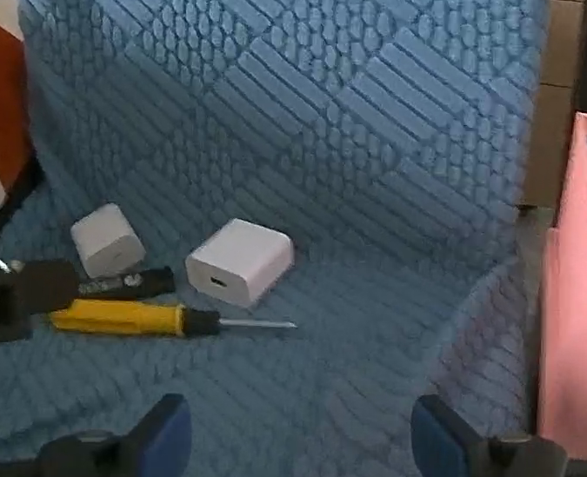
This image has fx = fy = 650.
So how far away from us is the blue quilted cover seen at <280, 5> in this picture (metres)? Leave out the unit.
0.338
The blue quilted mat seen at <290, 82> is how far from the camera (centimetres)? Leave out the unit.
35.5
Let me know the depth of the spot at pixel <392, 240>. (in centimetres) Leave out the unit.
38.5
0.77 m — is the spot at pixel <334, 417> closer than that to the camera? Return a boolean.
True
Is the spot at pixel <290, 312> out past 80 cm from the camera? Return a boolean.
False
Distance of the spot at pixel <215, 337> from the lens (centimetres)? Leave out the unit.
38.3
